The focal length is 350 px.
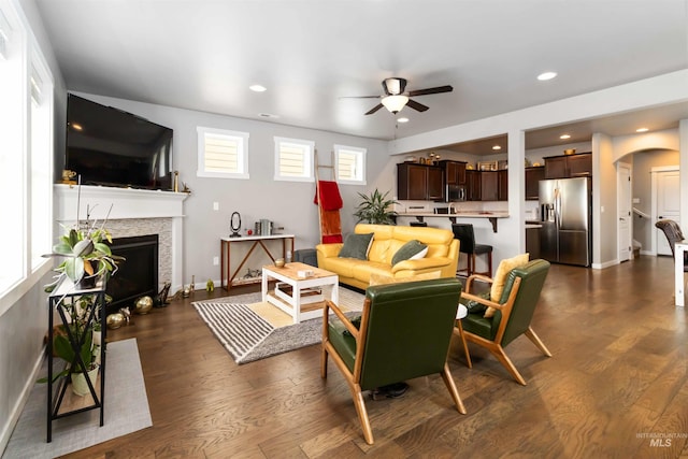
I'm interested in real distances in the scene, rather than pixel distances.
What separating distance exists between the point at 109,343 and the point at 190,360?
93 centimetres

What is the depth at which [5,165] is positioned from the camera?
210 centimetres

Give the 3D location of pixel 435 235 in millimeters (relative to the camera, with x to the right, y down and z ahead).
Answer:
(1200, 84, 4535)

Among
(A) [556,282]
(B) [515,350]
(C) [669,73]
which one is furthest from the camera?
(A) [556,282]

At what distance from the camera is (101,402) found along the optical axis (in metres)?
1.91

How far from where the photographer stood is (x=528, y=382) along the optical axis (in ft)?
7.76

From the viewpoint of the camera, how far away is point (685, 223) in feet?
17.1

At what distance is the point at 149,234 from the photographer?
4344 mm

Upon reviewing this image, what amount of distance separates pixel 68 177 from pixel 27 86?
145 cm

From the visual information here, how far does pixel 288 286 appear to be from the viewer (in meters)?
4.32

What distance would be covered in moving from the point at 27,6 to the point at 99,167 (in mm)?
1670

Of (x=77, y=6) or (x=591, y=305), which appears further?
(x=591, y=305)

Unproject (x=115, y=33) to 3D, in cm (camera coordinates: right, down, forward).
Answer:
(-190, -163, 289)

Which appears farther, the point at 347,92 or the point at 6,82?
the point at 347,92

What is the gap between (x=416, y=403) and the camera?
2.14 metres

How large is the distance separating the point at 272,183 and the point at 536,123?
409 centimetres

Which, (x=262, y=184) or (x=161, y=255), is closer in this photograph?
(x=161, y=255)

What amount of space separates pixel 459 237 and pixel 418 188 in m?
2.53

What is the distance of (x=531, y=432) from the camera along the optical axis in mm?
1838

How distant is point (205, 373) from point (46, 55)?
2.92 metres

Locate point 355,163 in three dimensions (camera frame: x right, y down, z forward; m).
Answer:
(0.23, -1.32, 7.00)

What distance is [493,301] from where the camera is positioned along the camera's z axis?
2490 mm

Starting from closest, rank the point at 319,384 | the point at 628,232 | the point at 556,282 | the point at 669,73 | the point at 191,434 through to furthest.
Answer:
the point at 191,434 < the point at 319,384 < the point at 669,73 < the point at 556,282 < the point at 628,232
